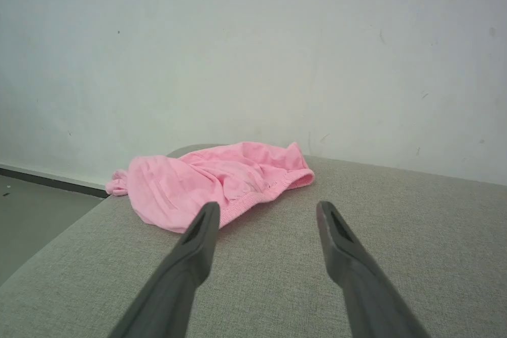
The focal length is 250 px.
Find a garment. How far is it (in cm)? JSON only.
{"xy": [212, 182], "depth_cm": 34.9}
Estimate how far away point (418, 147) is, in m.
0.595
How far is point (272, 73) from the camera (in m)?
0.597
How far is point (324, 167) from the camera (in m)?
0.457
